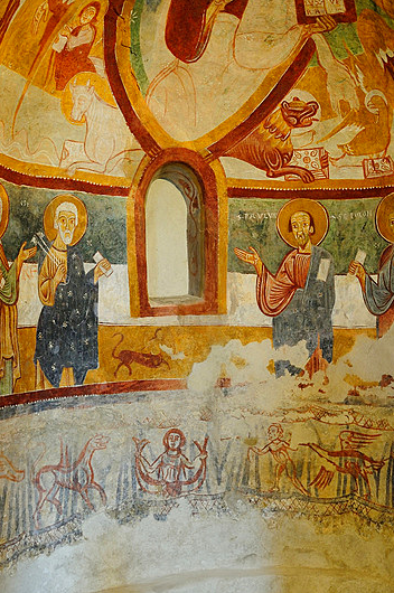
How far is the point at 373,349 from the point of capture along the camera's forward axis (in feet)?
24.1

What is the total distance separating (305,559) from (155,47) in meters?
4.88

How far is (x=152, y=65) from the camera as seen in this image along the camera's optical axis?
6973mm

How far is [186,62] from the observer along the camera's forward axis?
707cm

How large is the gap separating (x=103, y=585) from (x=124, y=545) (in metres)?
0.38

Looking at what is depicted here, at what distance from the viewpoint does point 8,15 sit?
562 cm

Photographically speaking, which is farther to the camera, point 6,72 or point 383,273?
point 383,273

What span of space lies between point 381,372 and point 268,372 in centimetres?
107

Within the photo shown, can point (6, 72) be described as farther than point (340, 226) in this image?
No

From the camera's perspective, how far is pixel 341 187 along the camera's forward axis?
740cm

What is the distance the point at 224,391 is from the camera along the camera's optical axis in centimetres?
745

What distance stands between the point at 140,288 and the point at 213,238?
84 cm

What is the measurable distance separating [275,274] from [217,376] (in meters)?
1.11

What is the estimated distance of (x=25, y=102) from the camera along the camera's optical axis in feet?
20.8

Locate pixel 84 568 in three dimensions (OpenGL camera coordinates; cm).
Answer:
(-97, -237, -692)

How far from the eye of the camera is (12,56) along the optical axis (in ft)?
19.7

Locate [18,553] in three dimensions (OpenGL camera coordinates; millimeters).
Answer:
(-1411, -2038, -6340)

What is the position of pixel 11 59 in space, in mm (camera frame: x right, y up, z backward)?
(-1380, 1770, -6020)

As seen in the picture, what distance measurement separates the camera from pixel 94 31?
6552mm

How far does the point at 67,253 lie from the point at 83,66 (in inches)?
61.3
